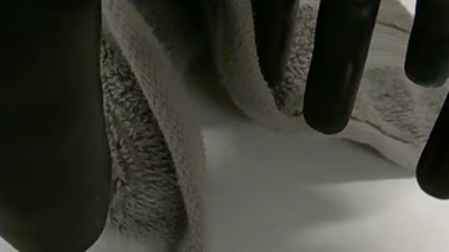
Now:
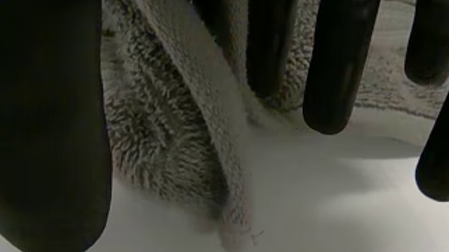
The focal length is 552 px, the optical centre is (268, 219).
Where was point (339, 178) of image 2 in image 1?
[316, 207]
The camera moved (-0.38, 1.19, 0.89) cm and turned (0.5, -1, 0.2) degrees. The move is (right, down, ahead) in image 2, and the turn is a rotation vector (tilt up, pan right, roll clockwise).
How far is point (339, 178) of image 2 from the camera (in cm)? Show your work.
Match in image 1: (316, 207)
Lens distortion: small
With the camera's turn undone = (316, 207) rotated by (-0.5, 1, -0.2) degrees = (326, 212)
Shift in y = 212 - 178 = 34 px
Pixels from centre = 212 - 219 = -7 px
Depth = (focal length * move down - pixels from centre * move ahead) / shift = (552 * 1.19 - (-7) * 0.89) / 34 = (656.88 - (-6.23)) / 34 = 663.11 / 34 = 19.5 cm
